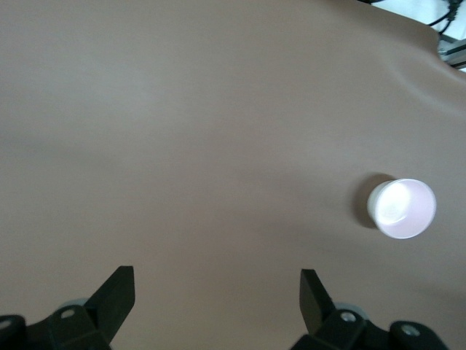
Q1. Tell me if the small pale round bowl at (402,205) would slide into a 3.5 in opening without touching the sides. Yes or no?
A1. no

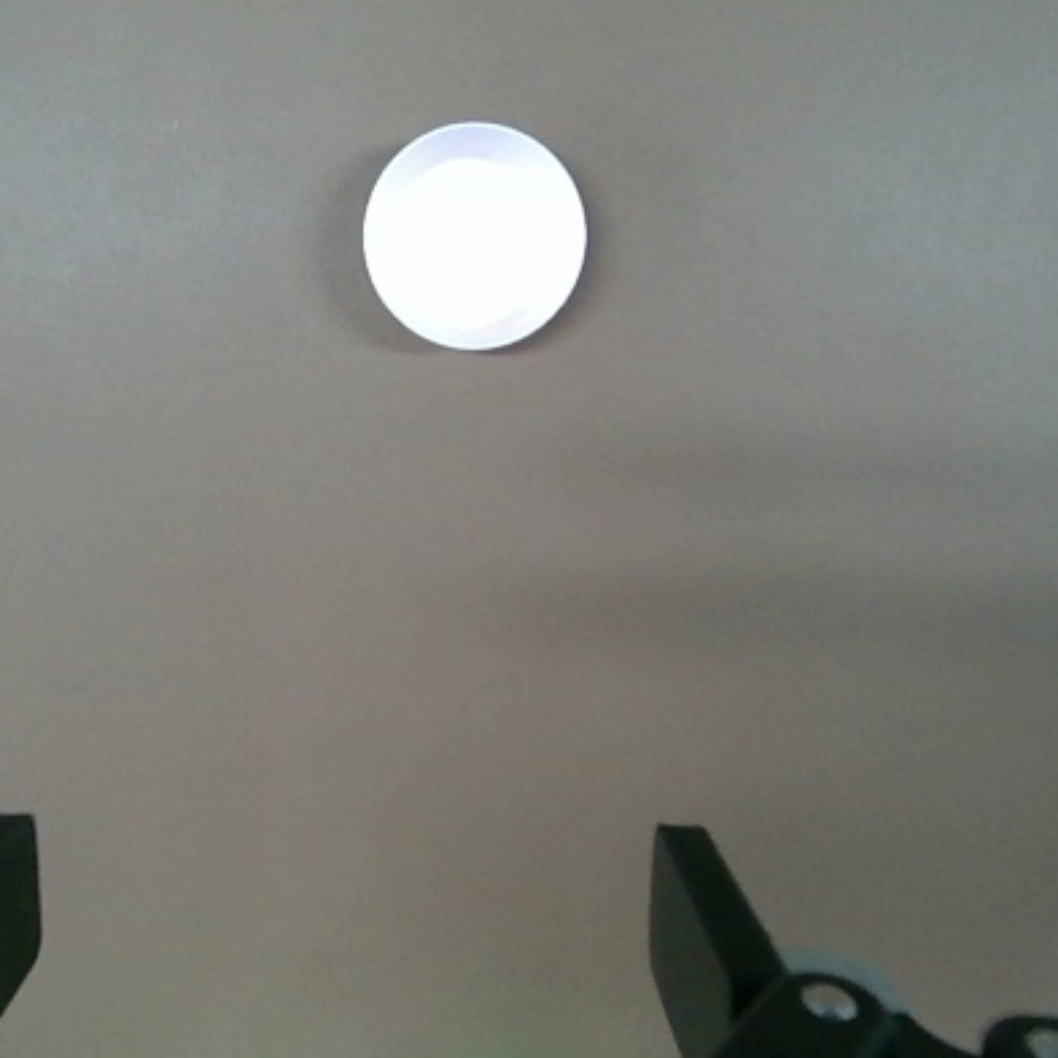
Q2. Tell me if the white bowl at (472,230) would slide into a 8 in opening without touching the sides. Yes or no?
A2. yes

